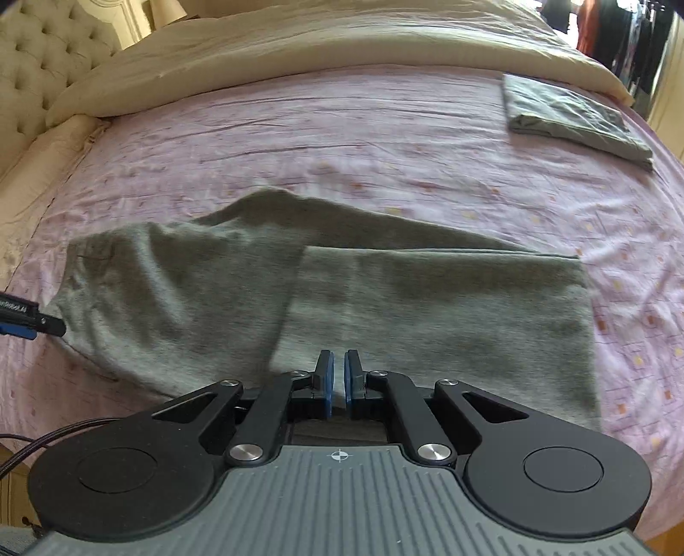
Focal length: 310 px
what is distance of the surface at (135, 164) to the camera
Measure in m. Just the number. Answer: 0.492
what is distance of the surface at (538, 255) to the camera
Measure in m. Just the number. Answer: 0.258
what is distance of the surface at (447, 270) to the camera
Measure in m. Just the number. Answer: 0.267
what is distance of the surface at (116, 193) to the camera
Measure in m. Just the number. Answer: 0.442
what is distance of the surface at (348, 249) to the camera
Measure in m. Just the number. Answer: 0.281
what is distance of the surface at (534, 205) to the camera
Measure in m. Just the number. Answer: 0.318
